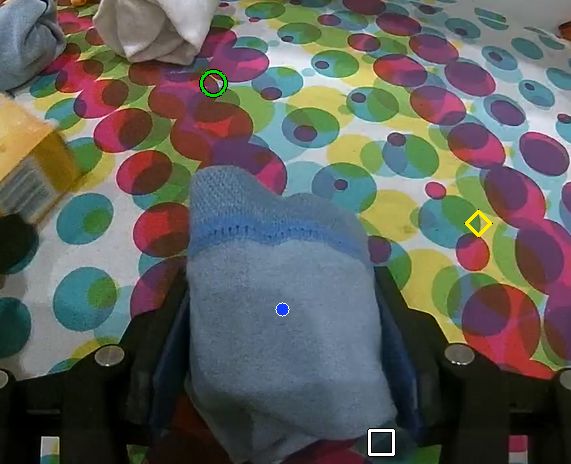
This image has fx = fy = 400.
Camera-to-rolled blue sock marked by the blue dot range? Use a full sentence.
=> The camera is separated from the rolled blue sock marked by the blue dot by 0.084 m.
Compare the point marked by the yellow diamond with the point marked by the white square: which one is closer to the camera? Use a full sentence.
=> Measured from the camera, the closer of the point marked by the yellow diamond and the point marked by the white square is the point marked by the white square.
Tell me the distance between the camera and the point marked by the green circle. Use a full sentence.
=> The camera sees the point marked by the green circle at a depth of 0.184 m.
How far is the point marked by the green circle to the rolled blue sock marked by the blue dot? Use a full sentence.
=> The 3D distance between the point marked by the green circle and the rolled blue sock marked by the blue dot comes to 0.137 m.
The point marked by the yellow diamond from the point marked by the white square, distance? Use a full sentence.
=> A straight line from the point marked by the yellow diamond to the point marked by the white square would be 0.088 m long.
